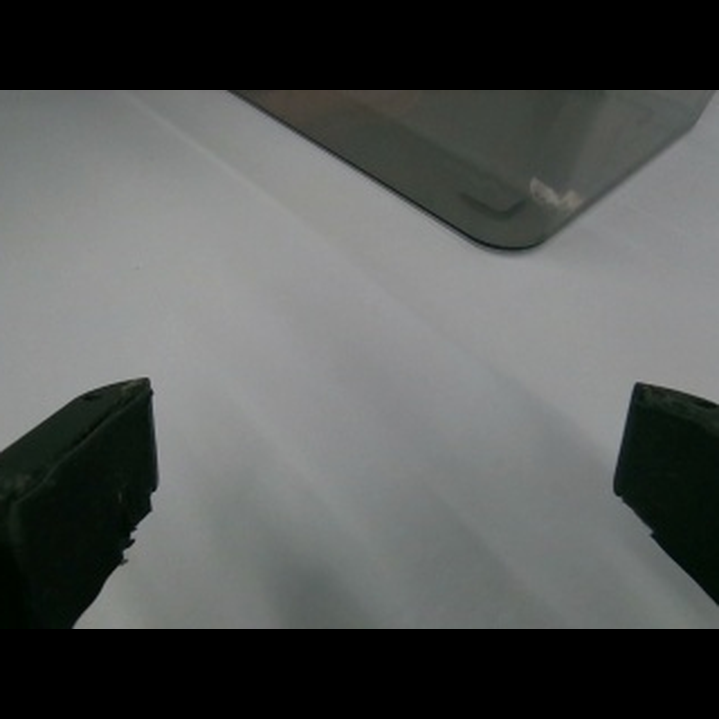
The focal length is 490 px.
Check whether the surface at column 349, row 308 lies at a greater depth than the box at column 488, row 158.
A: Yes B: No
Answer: B
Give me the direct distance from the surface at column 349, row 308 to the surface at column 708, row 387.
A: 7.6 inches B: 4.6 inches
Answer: B
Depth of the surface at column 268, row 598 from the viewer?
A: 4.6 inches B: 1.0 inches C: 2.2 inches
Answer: A
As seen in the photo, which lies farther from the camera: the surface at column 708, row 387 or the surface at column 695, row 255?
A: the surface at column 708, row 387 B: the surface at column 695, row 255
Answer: B
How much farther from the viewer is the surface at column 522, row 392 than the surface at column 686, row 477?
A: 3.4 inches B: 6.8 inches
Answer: A
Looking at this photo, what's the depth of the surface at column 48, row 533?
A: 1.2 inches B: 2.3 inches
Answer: B
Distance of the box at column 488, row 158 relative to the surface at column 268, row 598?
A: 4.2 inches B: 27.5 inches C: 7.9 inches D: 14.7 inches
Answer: C
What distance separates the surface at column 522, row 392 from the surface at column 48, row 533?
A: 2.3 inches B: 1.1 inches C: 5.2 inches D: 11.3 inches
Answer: C
